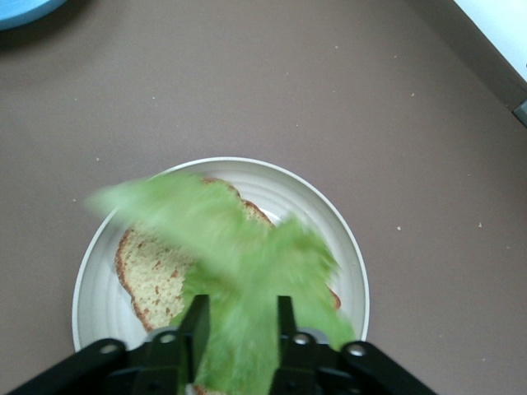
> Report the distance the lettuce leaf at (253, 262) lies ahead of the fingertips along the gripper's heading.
3.1 centimetres ahead.
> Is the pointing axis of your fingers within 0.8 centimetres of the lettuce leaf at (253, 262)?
No
